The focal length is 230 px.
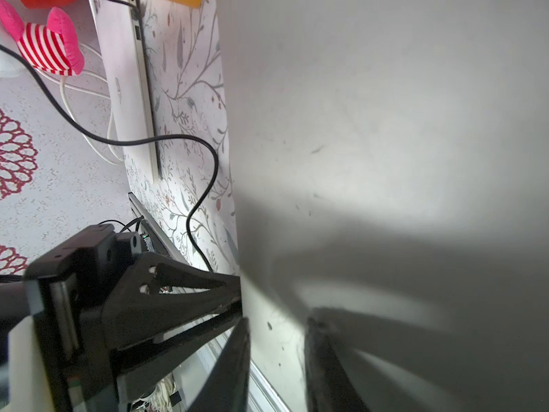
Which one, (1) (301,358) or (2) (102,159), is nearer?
(1) (301,358)

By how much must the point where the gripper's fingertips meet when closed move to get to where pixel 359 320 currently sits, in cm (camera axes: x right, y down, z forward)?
(2.7, -1.3, -1.7)

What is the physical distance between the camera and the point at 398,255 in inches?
2.47

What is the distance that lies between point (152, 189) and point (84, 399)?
317mm

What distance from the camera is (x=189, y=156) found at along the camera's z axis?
21.4 cm

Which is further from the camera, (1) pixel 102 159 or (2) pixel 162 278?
(1) pixel 102 159

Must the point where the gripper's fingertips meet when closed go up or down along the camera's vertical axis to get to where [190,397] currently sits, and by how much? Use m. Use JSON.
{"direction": "down", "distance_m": 0.285}

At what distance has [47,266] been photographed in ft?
0.320

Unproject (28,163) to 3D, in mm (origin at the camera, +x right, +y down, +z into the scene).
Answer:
(-584, -94, 551)

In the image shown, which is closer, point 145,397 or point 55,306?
point 55,306

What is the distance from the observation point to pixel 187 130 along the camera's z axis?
0.673 ft

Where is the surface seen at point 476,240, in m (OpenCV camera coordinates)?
(0.043, 0.007, 0.048)

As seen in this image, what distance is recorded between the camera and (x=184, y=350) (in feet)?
0.416

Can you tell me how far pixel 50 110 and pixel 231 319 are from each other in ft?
2.313

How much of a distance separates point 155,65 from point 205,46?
0.123 meters

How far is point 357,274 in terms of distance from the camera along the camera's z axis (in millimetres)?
76

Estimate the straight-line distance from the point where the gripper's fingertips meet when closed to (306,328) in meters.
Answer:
0.012

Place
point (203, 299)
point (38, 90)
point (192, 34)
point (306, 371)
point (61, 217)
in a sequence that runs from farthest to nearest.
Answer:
point (61, 217)
point (38, 90)
point (192, 34)
point (203, 299)
point (306, 371)

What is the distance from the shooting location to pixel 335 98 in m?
0.060

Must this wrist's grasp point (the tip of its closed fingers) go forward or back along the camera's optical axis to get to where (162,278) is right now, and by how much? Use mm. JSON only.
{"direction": "forward", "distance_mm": 49}

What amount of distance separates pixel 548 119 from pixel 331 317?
77 millimetres

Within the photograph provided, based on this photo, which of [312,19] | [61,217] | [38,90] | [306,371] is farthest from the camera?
[61,217]

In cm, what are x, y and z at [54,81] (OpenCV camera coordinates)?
(-47.6, -25.1, 49.6)

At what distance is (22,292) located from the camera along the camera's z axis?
4.66 inches

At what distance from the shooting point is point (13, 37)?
0.406m

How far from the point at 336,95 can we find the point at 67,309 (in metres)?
0.132

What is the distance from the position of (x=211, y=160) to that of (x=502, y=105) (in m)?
0.167
